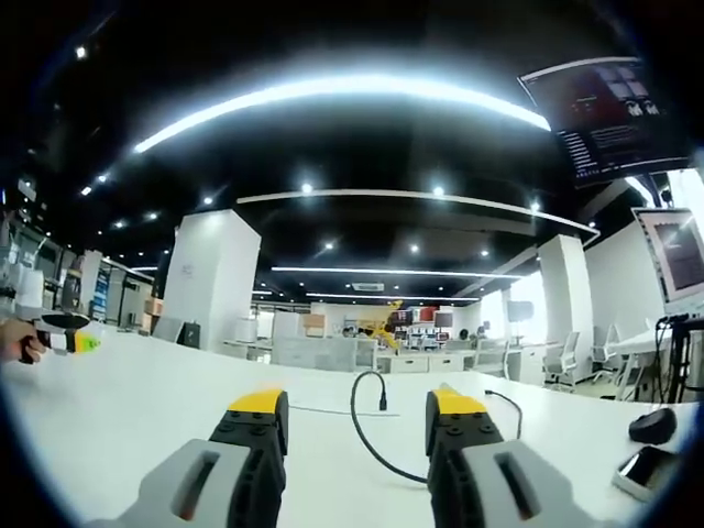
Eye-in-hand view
1. Which is the closer of the two, pixel <494, 253> or pixel <433, 266>?
pixel <494, 253>
2. does the camera sit more than 1 metre from pixel <208, 154>
True or false?
true
3. Range to pixel <232, 183> (metres)?
2.93
4. What depth would a depth sensor at the camera report for pixel <517, 277> (metres)?
5.34
